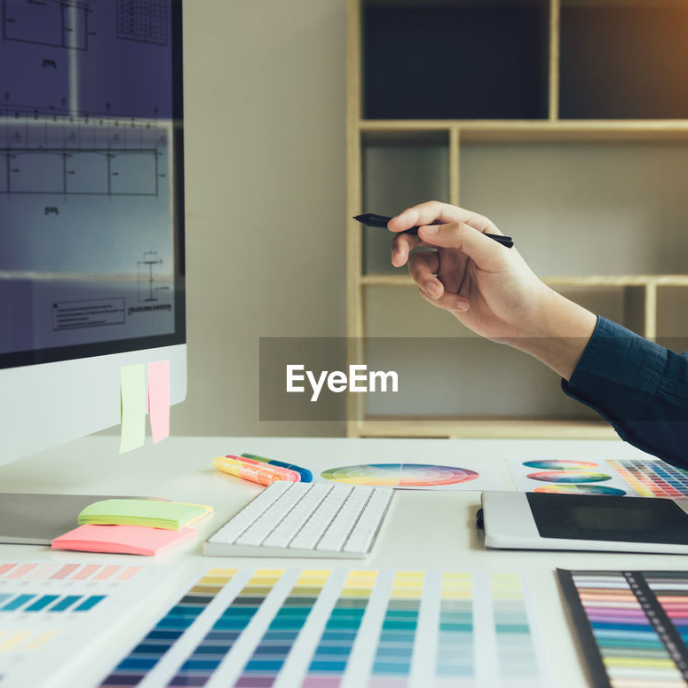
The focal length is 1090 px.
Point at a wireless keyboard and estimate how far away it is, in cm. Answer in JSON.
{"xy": [304, 522], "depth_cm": 85.8}
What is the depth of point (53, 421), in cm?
89.6
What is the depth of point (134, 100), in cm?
103.0
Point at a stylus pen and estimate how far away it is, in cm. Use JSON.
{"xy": [414, 229], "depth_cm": 102.6}
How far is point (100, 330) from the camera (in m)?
0.973
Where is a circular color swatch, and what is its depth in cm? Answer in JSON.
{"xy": [399, 474], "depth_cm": 109.2}
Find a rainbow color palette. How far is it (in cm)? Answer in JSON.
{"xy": [333, 657], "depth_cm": 62.3}
